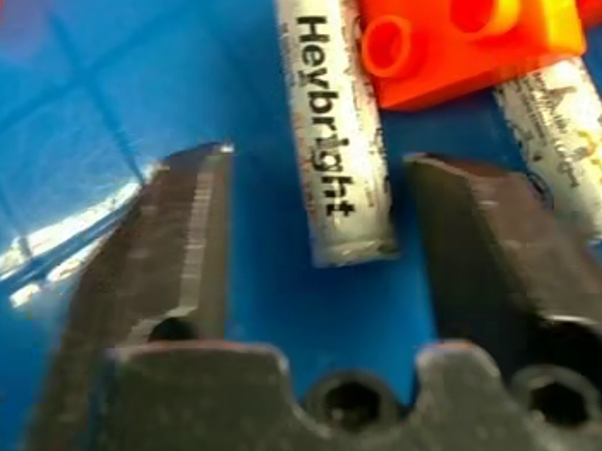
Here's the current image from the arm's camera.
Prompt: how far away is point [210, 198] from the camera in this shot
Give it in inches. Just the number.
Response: 3.9

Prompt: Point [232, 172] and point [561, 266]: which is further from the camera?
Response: point [232, 172]

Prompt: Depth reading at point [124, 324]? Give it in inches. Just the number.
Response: 2.8

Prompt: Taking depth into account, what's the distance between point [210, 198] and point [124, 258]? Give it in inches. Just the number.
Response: 0.9

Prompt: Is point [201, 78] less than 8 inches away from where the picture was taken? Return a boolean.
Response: True

